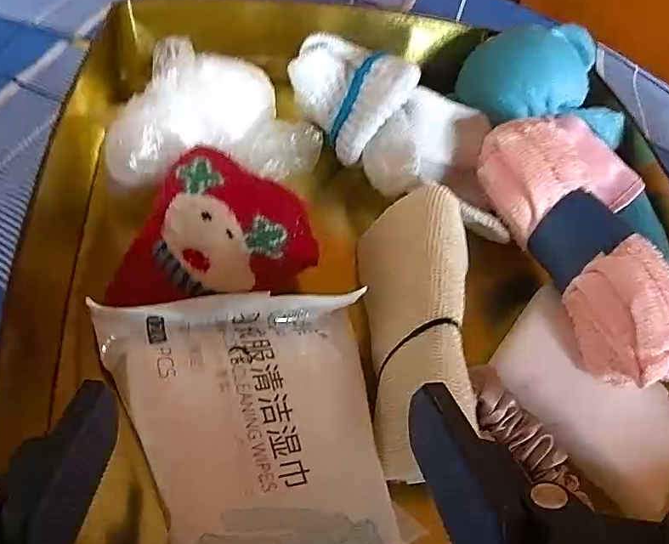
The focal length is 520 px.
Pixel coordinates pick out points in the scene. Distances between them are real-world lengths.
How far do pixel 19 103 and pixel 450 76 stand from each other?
0.240 metres

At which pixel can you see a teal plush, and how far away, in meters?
(529, 72), 0.236 meters

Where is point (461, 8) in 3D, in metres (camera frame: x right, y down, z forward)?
(0.110, -0.213, 0.382)

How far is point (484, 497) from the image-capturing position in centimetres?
8.0

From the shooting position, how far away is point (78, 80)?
0.576ft

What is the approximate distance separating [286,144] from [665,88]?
1.352 ft

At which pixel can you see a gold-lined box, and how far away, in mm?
[63,201], 168 mm

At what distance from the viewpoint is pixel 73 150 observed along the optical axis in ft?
0.580

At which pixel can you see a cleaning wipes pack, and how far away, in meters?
[258, 439], 0.143 meters

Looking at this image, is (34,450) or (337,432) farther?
(337,432)

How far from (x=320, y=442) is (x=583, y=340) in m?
0.107

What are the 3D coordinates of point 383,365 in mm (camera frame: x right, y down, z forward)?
(16, 29, 162)

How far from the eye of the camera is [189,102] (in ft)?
0.601

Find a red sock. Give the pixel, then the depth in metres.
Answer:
[220, 230], 0.167 metres

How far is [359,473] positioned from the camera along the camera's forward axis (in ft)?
0.472

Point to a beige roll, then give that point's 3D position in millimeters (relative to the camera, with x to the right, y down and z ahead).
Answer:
[416, 286], at (26, 5, 167)

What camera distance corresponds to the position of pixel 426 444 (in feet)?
0.354

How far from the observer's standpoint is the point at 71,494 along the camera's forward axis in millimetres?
79

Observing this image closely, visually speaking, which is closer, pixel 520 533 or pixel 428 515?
pixel 520 533

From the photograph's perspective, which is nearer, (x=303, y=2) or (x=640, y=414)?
(x=640, y=414)

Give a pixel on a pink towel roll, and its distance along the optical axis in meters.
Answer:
(589,233), 0.190 meters

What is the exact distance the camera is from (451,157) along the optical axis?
0.223m

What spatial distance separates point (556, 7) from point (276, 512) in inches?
19.95
